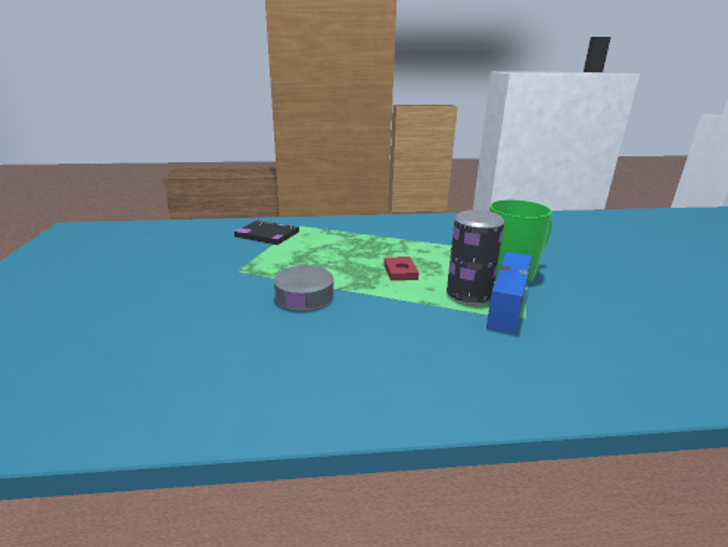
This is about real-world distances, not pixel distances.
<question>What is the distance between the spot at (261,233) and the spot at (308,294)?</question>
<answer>11.7 inches</answer>
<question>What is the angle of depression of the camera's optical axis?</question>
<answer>25 deg</answer>
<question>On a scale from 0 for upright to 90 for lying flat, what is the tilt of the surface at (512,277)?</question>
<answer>90 deg</answer>
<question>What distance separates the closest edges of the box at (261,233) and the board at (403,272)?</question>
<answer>8.3 inches</answer>
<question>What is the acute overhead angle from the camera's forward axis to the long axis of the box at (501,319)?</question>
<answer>22 deg</answer>
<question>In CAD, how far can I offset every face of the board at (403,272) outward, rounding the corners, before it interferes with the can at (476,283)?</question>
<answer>2.0 inches</answer>
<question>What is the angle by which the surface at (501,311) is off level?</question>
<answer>90 deg</answer>
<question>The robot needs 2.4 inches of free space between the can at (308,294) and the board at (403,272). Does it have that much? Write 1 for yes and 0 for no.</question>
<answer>1</answer>
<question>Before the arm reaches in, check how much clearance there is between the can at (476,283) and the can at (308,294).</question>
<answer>6.6 inches</answer>
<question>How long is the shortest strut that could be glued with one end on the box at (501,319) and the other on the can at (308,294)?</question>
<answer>8.4 inches</answer>
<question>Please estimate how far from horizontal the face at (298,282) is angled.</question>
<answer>2 deg</answer>
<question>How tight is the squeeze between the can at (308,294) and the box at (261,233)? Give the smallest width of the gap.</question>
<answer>6.8 inches</answer>
